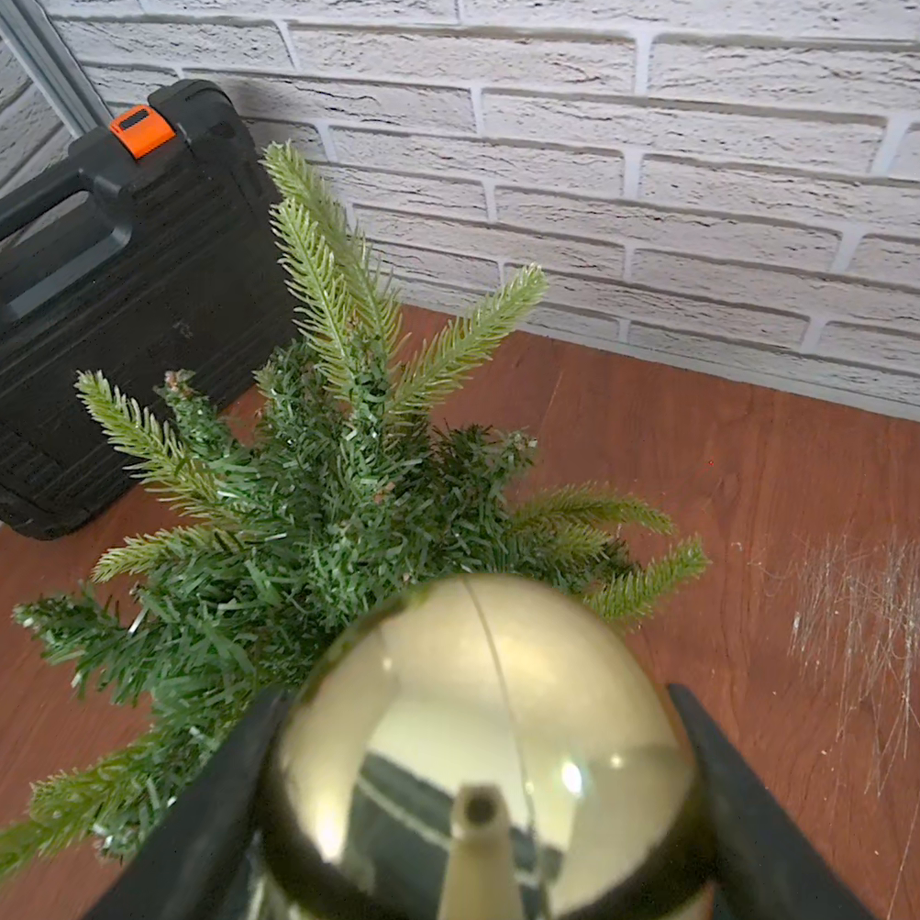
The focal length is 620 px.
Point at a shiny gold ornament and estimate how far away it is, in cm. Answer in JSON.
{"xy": [431, 843], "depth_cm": 6.2}
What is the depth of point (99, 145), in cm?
49.3
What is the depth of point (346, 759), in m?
0.068
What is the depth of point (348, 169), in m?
0.627
